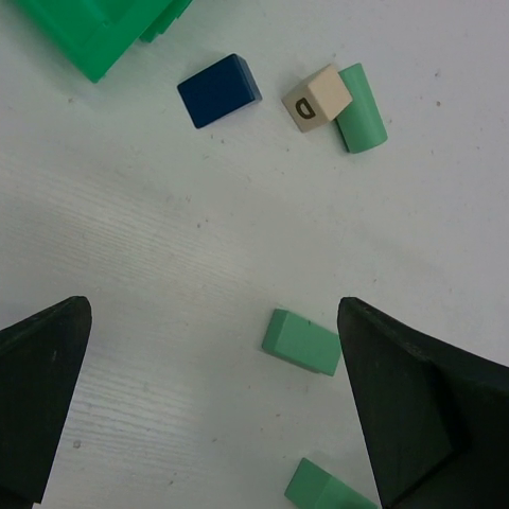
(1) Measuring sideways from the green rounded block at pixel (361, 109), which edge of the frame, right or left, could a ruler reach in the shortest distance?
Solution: right
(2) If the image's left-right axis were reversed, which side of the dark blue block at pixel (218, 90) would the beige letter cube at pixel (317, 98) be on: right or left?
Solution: left
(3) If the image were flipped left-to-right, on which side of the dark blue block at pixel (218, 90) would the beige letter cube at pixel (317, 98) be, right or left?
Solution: left
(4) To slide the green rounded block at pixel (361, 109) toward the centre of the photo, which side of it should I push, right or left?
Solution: right
